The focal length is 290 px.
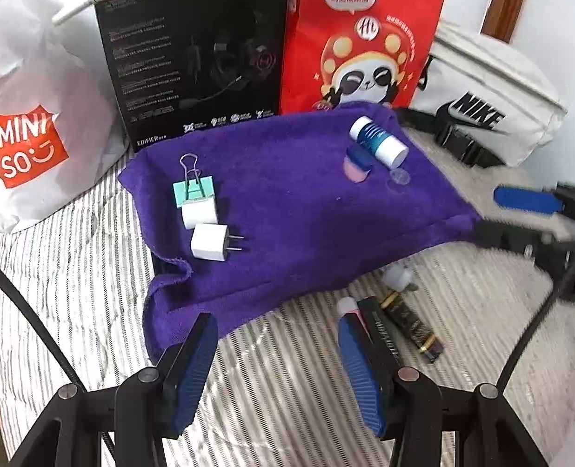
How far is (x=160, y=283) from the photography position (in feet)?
0.657

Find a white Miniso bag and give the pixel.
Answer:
[17,119]

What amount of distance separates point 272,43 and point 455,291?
351mm

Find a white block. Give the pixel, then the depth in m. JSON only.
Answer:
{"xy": [199, 215], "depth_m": 0.254}

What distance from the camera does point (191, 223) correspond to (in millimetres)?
255

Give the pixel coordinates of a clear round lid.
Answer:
(400, 177)

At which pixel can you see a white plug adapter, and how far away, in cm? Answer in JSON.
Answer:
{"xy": [211, 242], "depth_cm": 23.8}

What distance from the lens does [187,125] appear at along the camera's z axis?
33.8 centimetres

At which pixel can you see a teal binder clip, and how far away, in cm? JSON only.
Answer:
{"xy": [191, 191], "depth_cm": 28.1}

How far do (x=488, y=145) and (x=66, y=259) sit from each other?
646 mm

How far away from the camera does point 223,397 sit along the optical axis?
194 millimetres

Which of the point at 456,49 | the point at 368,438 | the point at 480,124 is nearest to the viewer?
the point at 368,438

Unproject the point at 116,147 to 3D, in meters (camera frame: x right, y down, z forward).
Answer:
(-0.221, -0.115, 0.310)

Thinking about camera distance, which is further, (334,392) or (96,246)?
(96,246)

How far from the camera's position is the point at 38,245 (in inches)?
9.69

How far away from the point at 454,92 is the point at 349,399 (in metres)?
0.464

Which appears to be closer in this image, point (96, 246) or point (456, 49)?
point (96, 246)

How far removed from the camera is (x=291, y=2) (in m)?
0.246

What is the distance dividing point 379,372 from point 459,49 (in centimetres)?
48.1

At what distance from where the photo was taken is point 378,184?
0.331m

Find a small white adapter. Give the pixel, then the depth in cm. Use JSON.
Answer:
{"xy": [396, 274], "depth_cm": 24.9}

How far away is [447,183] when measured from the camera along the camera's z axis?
0.997 ft

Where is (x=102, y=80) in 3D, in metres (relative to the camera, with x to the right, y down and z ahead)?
(-0.208, -0.178, 0.241)
